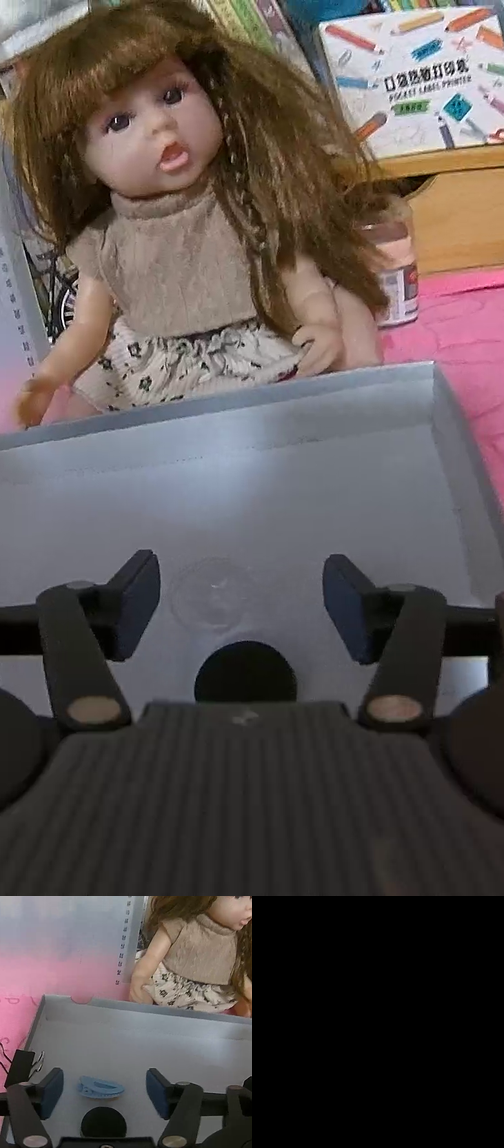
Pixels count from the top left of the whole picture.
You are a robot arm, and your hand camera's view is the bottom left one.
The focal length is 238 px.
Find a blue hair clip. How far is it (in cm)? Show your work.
Position in the image: (100, 1087)
Edges: (77, 1085), (121, 1094)
Apparent size = √((121 - 77)² + (1094 - 1085)²) = 45 px
Physical size ≈ 3.7 cm
Depth = focal length · physical size / apparent size = 238 · 3.7 / 45 = 19.6 cm
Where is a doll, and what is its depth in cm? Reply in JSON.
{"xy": [203, 942], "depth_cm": 25.8}
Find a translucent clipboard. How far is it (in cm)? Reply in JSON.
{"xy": [50, 904], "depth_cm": 24.5}
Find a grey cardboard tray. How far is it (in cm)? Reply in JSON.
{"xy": [171, 1038], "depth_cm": 24.5}
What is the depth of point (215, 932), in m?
0.248
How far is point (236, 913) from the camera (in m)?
0.212
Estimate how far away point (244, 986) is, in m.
0.272
